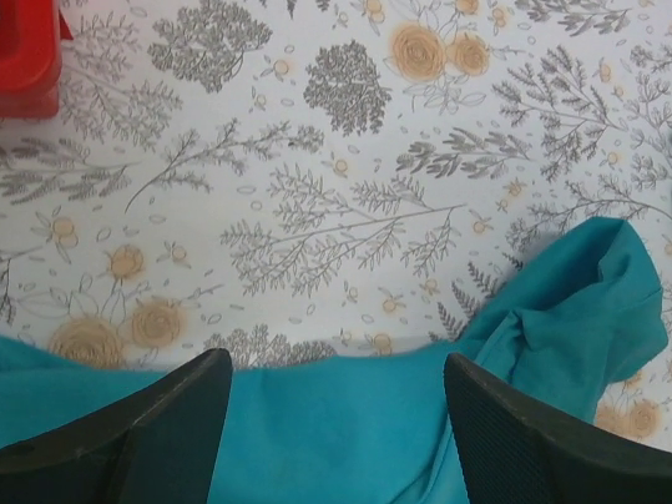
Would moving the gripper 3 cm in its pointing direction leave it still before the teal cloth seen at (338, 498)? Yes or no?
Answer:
no
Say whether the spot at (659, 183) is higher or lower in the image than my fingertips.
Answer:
higher
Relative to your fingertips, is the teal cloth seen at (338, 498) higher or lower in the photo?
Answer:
lower
